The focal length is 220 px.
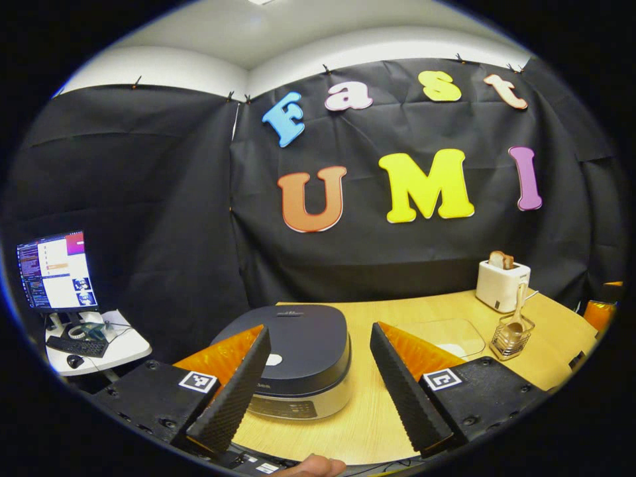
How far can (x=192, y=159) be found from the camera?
2.677 feet

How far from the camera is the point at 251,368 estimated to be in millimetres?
93

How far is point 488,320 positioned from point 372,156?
2.489ft

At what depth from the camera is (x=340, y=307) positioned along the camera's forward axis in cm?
76.9

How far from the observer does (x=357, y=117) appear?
72.9 cm

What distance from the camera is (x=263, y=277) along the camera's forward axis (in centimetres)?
95.1

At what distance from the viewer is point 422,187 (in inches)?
25.92

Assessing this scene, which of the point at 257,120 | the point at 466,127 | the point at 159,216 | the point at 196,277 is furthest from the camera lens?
the point at 257,120

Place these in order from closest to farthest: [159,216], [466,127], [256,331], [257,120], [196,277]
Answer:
1. [256,331]
2. [466,127]
3. [159,216]
4. [196,277]
5. [257,120]

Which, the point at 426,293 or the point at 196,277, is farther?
the point at 196,277

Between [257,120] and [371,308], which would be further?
[257,120]

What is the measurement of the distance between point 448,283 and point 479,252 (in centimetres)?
17.9

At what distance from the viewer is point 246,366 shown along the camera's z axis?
87mm

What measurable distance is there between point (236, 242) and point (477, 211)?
1.058 metres

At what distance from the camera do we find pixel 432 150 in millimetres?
616

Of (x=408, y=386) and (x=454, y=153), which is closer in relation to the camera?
(x=408, y=386)

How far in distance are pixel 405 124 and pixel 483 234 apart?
55.0 centimetres

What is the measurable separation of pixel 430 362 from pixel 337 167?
82.4 cm

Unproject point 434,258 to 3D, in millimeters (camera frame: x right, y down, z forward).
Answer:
(421, 79, 672)

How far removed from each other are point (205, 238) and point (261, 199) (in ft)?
1.098

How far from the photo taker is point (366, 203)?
2.495 ft

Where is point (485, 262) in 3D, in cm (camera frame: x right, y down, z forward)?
(58.8, 9.2, 56.4)

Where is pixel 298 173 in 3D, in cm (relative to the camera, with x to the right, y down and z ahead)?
(-8.6, -31.8, 87.1)
